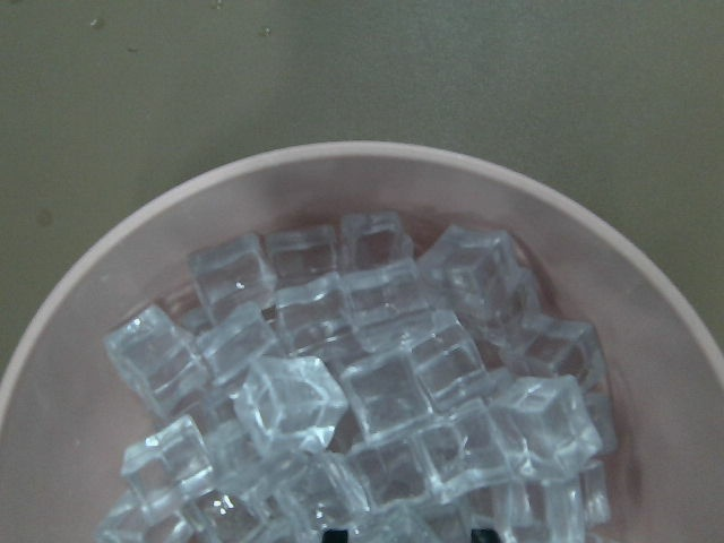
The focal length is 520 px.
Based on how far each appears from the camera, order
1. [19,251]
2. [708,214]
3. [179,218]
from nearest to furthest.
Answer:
[179,218]
[708,214]
[19,251]

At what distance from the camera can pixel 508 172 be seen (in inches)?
5.14

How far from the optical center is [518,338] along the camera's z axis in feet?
0.55

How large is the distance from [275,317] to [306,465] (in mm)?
47

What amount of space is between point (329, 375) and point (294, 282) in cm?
3.3

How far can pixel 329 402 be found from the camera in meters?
0.16

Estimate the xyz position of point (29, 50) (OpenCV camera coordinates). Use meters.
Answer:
(-0.151, -0.099, 0.236)

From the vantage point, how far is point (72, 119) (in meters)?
0.23

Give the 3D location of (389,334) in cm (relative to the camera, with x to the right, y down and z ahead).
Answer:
(0.8, 2.0, 16.4)

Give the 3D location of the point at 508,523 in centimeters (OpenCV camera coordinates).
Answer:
(4.4, 7.6, 15.7)

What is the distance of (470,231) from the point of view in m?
0.16

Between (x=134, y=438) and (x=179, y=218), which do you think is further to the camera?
(x=134, y=438)

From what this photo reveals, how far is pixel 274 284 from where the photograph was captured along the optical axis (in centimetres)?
17.3

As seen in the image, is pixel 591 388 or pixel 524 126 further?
pixel 524 126

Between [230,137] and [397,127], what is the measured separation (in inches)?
2.89

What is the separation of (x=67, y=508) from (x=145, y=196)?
0.420 ft

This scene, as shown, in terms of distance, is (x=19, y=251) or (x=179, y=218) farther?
(x=19, y=251)

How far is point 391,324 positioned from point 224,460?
6.9cm

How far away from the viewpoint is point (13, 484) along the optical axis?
14.9 cm

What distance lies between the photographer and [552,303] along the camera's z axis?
17.2 centimetres

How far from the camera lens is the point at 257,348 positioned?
0.556ft

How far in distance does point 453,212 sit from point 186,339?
0.09 m

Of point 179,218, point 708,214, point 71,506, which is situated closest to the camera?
point 179,218
